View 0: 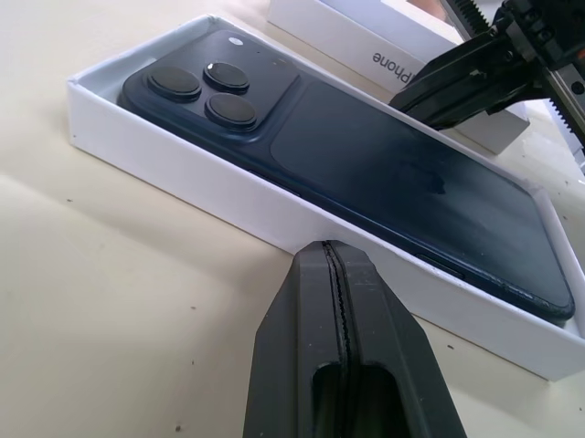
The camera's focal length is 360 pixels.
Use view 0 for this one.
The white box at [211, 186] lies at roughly 99 mm from the camera.
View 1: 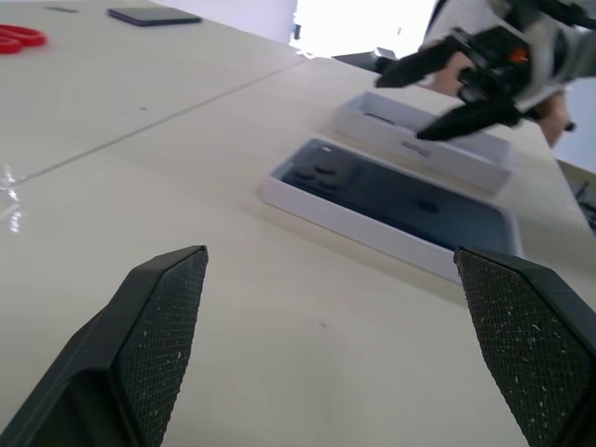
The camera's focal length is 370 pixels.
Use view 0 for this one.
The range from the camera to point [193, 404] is 76 mm.
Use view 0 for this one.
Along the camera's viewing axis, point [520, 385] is 109 mm out.
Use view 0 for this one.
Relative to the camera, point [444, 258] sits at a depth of 100 mm.
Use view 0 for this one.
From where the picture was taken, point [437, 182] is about 132 mm away.
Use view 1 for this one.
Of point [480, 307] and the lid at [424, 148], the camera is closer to point [480, 307].
